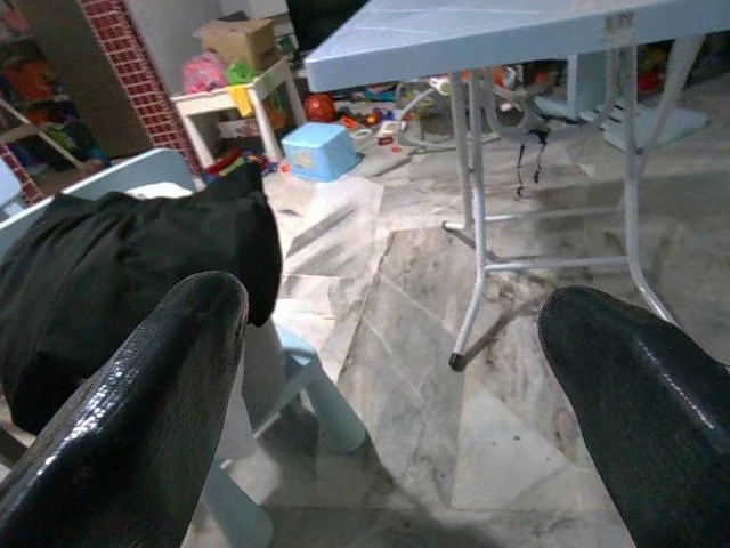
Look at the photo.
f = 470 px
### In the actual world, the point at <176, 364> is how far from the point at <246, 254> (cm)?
47.7 centimetres.

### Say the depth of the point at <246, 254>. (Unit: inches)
20.9 inches.

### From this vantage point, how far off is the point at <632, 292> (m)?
1.139 metres.

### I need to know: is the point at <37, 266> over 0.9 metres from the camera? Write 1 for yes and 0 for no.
0

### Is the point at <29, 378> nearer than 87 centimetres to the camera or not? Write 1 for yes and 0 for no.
1

